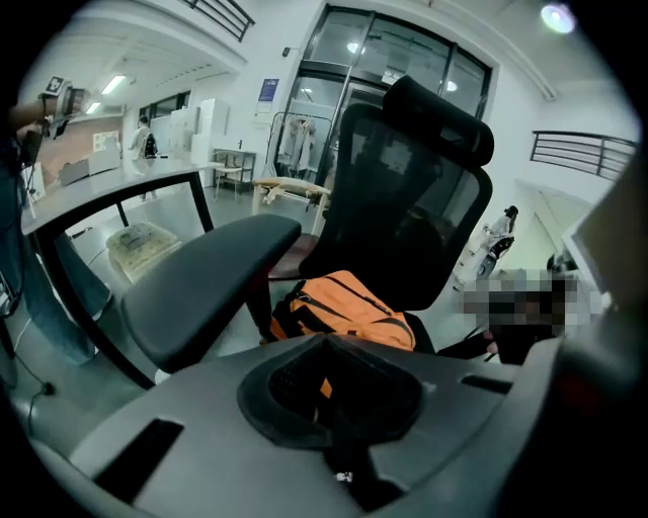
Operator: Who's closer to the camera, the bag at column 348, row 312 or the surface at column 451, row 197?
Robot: bag at column 348, row 312
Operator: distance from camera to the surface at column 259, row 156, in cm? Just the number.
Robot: 238.8
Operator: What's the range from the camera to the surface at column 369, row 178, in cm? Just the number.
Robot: 36.0
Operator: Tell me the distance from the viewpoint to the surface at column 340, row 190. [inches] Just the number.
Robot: 14.6
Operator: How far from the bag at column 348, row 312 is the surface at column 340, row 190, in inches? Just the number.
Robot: 11.5
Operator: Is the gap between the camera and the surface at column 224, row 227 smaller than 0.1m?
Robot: no
